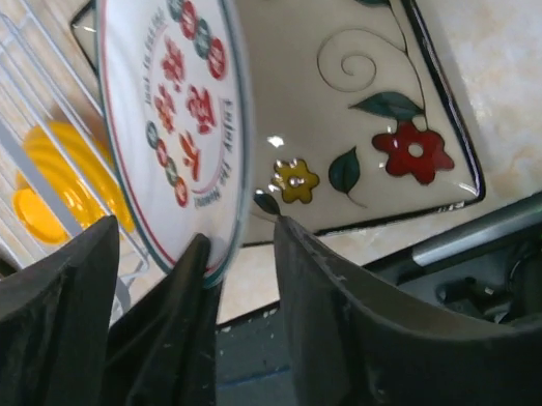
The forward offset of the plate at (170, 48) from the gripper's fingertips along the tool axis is 87 millimetres.
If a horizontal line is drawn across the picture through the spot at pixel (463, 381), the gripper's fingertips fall above it.
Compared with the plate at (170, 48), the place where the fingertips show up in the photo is lower.
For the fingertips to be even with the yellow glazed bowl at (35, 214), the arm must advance 124 millimetres.
